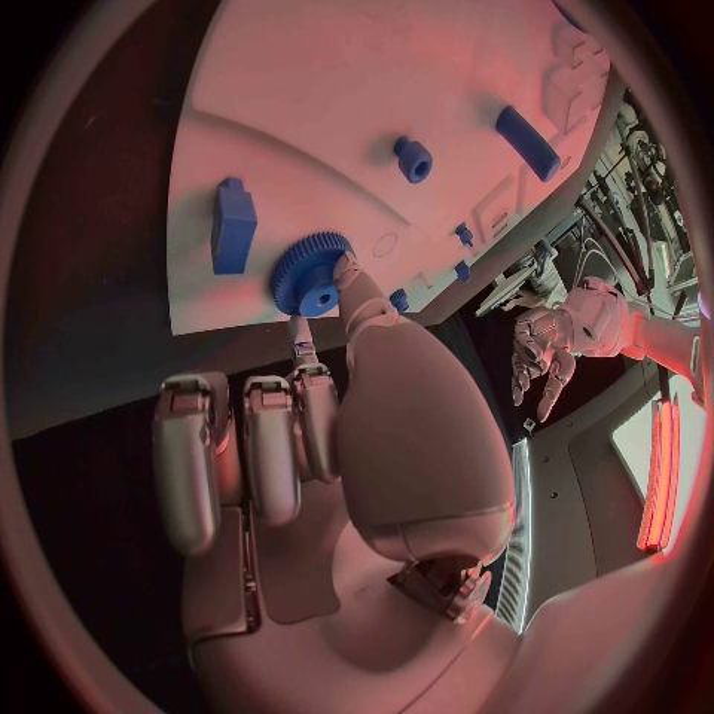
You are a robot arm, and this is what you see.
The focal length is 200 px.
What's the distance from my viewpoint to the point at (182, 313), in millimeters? approximately 95 mm
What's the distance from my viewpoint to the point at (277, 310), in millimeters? approximately 150 mm
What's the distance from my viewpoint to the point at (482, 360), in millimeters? approximately 2285 mm
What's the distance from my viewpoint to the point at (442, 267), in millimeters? approximately 251 mm
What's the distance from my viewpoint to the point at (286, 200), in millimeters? approximately 80 mm
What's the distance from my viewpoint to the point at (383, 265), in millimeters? approximately 175 mm
